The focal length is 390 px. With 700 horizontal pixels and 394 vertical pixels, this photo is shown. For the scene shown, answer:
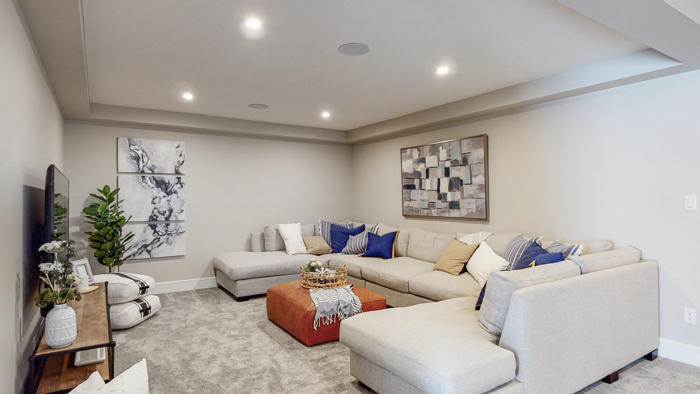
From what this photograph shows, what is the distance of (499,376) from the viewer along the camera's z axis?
2006mm

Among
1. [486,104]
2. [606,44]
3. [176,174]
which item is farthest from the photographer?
[176,174]

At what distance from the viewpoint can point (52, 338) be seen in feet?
6.36

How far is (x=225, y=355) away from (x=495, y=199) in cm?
332

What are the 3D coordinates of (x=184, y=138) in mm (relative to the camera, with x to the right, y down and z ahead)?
(-2372, -844, 5543)

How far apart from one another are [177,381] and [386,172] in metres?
4.32

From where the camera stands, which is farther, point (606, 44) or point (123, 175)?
point (123, 175)

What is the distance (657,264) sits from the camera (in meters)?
3.20

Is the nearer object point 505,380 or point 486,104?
point 505,380

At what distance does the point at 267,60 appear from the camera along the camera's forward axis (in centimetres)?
328

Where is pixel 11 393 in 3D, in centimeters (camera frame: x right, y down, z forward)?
(-151, 88, 173)

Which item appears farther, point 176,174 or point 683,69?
point 176,174

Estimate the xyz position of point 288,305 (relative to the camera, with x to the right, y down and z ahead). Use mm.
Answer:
(-582, 1024, 3648)

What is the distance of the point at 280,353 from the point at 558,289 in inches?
86.3

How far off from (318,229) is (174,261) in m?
2.15

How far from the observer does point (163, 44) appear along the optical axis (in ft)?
9.58

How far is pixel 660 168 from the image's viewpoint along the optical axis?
3219 millimetres

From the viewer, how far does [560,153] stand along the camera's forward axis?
3.92m

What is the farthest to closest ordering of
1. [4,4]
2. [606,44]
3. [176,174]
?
[176,174]
[606,44]
[4,4]

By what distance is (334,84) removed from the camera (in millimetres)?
4004

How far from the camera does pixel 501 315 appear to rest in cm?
229

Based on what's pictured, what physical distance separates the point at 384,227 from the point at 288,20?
381cm

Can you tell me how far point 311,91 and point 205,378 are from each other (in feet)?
9.62
